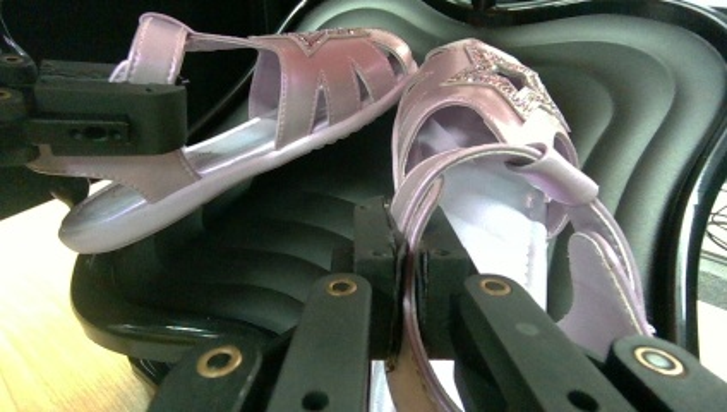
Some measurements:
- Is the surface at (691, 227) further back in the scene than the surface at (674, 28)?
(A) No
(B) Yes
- (A)
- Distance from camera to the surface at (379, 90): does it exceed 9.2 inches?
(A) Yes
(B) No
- (B)
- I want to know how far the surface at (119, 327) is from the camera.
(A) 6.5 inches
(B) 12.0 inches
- (A)
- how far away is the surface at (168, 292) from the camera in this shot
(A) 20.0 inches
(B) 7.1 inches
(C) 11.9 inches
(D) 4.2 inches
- (B)
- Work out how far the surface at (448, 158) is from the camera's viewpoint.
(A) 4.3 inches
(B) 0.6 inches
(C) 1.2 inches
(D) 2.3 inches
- (A)
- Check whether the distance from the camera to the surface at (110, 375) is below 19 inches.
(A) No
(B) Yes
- (B)
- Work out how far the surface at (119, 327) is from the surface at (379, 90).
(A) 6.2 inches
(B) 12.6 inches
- (A)
